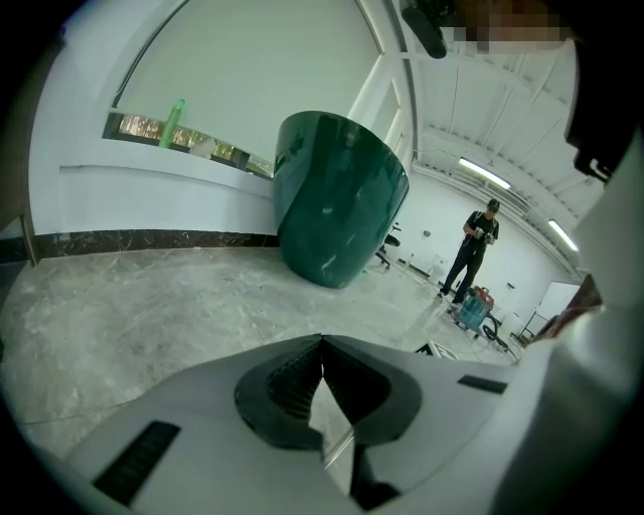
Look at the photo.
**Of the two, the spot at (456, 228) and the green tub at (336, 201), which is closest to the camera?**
The green tub at (336, 201).

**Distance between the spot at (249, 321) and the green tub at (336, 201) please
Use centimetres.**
Around 49.9cm.

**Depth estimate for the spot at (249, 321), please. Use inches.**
Around 17.2in.

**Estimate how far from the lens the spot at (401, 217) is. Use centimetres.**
Around 364.4cm.

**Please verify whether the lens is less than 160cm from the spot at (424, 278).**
No.

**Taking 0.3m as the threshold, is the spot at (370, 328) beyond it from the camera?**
Yes.

